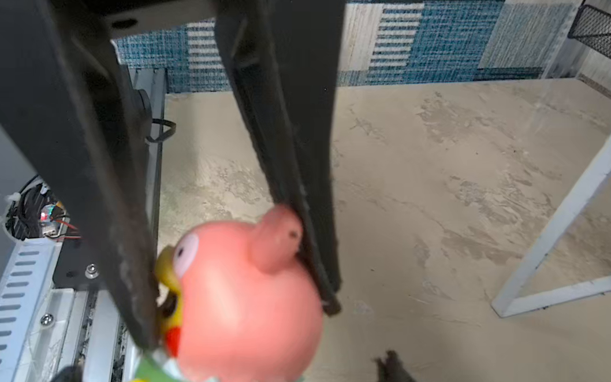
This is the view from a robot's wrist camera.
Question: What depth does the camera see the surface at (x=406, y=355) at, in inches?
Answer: It's 13.1 in away.

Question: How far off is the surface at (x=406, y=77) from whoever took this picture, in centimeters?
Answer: About 76.6 cm from the camera.

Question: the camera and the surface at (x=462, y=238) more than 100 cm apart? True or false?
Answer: false

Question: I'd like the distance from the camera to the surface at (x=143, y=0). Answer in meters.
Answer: The camera is 0.093 m from the surface at (x=143, y=0).

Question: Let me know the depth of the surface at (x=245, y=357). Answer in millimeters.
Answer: Looks like 75 mm.

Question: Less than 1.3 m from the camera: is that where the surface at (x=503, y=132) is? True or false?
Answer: true

